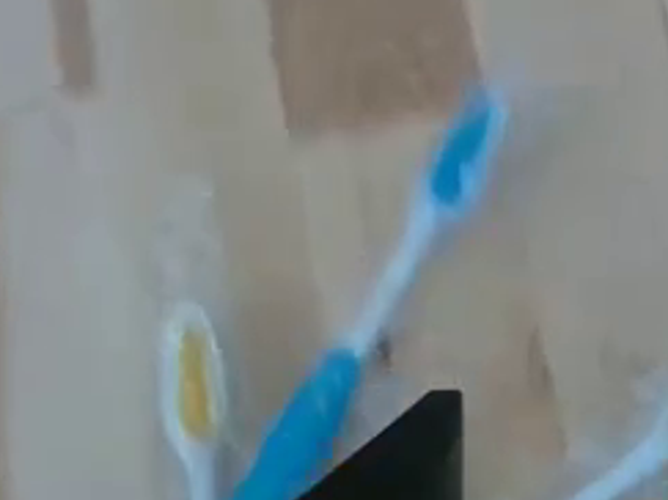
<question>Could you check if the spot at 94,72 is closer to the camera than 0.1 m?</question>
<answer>No</answer>
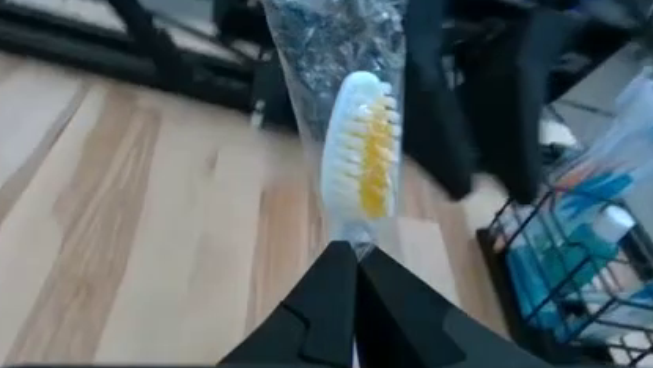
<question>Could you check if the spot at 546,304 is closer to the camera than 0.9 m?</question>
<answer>Yes</answer>
